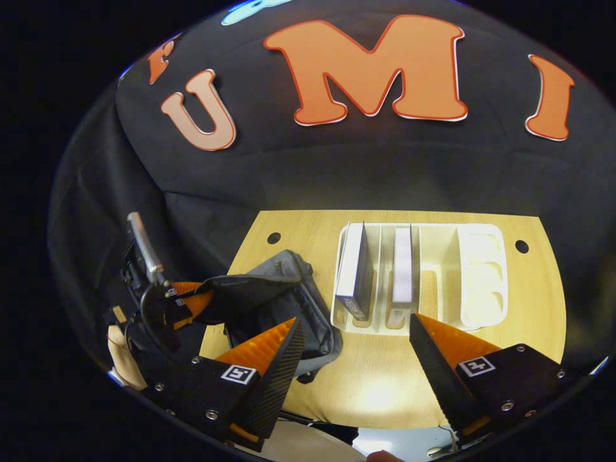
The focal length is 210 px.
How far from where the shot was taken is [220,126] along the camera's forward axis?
0.446m

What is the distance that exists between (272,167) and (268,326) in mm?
521

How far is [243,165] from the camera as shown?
1.970ft

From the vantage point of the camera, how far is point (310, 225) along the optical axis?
739mm

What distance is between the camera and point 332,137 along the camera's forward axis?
422mm

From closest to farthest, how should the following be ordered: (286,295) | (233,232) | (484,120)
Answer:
(484,120) → (286,295) → (233,232)

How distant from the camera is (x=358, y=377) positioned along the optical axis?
352 millimetres

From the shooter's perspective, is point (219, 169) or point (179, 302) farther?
point (219, 169)

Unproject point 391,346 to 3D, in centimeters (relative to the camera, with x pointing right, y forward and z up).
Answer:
(17.8, 37.7, -30.5)

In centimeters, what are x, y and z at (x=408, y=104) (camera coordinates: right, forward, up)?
(17.2, 28.3, 27.5)

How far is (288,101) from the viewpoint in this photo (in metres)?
0.348

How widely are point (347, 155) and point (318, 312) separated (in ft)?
1.443

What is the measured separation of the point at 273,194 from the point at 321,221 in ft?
0.681

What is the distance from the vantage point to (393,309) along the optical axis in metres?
0.281

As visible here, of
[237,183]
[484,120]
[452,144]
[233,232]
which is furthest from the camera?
[233,232]

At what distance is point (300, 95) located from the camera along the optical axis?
32.8 centimetres

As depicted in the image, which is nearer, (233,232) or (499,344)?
(499,344)

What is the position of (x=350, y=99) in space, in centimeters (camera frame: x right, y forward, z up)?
(6.6, 31.2, 28.7)

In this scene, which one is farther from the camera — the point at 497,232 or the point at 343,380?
the point at 343,380

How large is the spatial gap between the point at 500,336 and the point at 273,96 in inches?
32.21

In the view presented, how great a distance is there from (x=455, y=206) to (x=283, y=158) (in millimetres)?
555

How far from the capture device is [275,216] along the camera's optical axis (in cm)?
84.1

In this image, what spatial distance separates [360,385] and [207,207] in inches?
40.99
